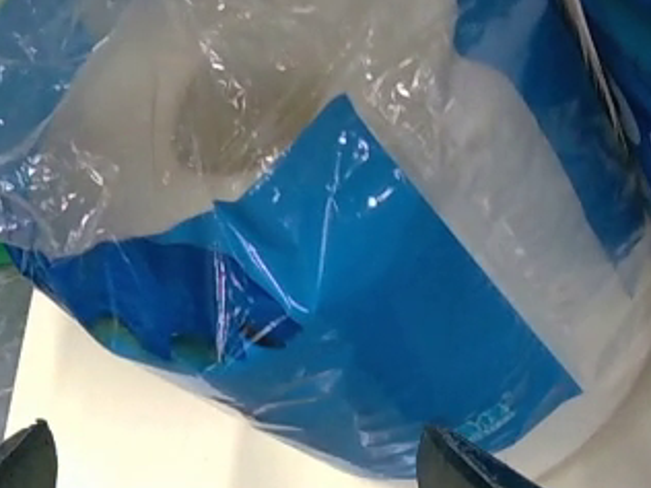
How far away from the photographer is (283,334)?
0.12 m

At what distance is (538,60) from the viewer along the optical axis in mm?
122

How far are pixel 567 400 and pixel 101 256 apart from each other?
0.327 ft

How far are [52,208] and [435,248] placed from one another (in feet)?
0.19

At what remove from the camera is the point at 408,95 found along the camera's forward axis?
0.364 feet

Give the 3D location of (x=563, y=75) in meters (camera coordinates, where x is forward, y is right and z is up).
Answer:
(0.126, 0.035, 0.025)

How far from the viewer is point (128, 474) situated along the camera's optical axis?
255mm

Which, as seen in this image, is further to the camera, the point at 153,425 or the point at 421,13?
the point at 153,425

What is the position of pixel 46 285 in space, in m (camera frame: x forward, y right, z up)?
(0.128, -0.046, -0.007)

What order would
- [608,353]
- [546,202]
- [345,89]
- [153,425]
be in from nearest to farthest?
[345,89] → [546,202] → [608,353] → [153,425]

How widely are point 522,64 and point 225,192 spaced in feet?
0.15

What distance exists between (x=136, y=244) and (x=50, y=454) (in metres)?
0.05

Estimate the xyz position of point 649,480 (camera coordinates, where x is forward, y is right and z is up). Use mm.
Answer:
(185, 74, -54)

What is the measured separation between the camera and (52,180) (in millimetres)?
117

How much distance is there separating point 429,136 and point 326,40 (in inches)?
0.75

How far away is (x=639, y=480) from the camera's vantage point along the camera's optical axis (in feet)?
0.61

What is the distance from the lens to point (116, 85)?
0.383 feet

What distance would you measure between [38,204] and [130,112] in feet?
0.06

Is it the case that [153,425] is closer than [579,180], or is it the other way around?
[579,180]

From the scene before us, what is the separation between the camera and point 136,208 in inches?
4.54

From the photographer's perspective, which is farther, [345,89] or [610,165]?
[610,165]

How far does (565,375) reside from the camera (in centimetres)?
15.9

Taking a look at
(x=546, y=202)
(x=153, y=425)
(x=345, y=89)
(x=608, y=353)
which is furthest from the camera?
(x=153, y=425)
